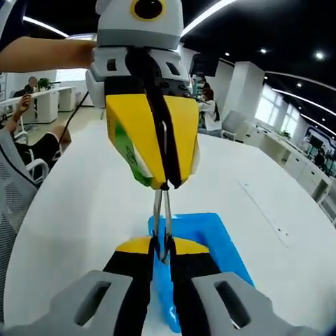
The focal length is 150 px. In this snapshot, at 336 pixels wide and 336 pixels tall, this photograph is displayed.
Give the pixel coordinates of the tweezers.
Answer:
(157, 209)

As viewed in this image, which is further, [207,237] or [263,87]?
[263,87]

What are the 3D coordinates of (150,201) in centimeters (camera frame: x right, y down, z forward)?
(-3.6, 7.1, 30.9)

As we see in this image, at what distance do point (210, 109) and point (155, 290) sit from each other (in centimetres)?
226.5

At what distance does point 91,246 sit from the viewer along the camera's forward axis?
0.185 metres

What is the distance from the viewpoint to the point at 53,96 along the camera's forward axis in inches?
86.98

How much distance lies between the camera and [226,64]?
3508 millimetres

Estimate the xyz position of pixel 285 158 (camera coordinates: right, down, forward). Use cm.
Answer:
(248.7, -21.6, 241.8)

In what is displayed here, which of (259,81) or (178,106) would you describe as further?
(259,81)

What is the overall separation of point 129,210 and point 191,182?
19.8cm

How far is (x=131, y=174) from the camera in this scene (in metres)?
0.368

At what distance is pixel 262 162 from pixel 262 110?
4.716 metres

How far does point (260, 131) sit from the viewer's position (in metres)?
2.643

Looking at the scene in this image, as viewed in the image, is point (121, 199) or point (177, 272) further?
point (121, 199)

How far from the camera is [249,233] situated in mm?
280

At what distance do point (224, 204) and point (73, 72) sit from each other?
493.1cm

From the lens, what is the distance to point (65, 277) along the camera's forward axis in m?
0.124

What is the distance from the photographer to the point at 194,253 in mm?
80
